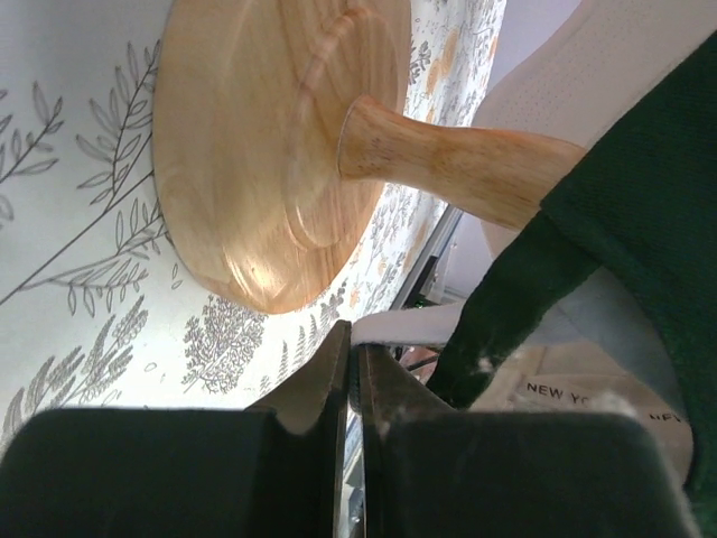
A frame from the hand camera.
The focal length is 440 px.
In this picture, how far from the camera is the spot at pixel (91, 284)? The depth is 4.5in.
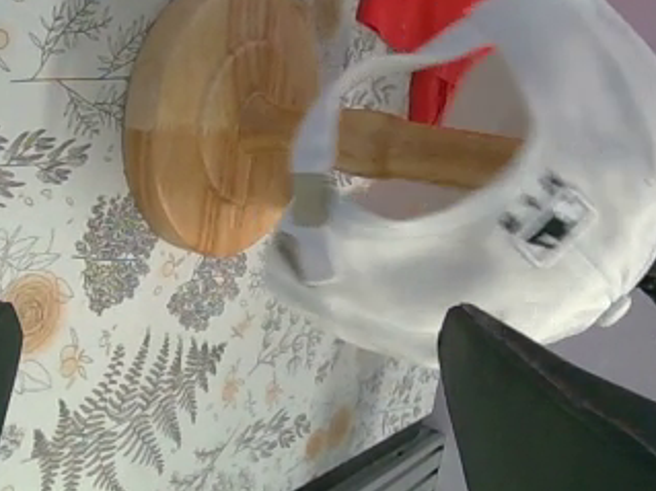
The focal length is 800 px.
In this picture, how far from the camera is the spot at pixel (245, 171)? The depth is 17.5in.
